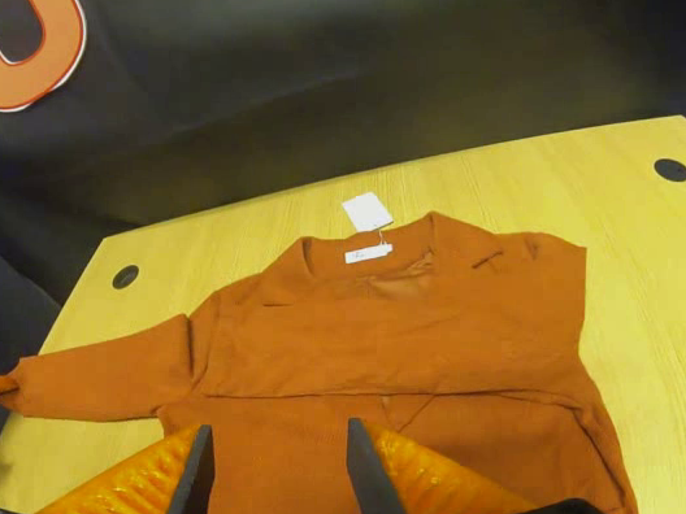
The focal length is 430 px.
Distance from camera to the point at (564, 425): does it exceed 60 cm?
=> no
